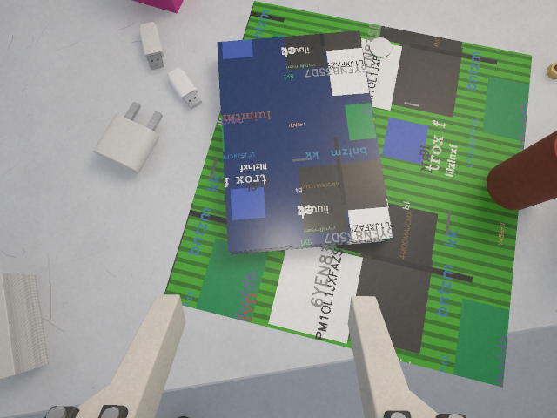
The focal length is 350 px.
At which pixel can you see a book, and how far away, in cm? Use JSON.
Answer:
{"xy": [299, 144], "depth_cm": 28.4}

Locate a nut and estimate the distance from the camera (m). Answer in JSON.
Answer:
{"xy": [552, 70], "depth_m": 0.312}

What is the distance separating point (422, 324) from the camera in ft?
0.886

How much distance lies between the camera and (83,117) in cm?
31.3

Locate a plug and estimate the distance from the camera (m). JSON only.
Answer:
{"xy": [129, 140], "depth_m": 0.287}

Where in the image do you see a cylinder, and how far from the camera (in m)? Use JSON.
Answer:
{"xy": [526, 176], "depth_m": 0.249}

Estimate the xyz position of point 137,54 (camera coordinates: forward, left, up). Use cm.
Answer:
(32.8, 13.3, 14.6)

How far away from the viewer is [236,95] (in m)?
0.295

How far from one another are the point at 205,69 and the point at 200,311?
217 mm

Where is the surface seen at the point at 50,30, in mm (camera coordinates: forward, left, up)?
(335, 220, 172)

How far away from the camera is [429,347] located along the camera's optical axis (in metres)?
0.266

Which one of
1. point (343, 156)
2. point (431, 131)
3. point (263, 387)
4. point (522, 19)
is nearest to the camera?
point (343, 156)

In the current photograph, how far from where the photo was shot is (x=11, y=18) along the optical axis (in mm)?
338

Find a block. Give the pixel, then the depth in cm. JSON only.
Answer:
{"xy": [20, 326], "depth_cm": 24.9}

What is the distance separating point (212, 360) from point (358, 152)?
0.199 meters

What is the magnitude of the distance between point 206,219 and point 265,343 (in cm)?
11.0

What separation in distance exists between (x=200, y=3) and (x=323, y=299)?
0.991 feet

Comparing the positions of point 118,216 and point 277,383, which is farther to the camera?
point 277,383

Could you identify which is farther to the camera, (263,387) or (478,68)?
(263,387)

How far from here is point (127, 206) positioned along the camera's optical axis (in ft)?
0.964

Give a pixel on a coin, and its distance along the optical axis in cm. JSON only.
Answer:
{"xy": [380, 47], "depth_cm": 32.4}

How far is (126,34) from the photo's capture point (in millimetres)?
333

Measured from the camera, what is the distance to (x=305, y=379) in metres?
1.112
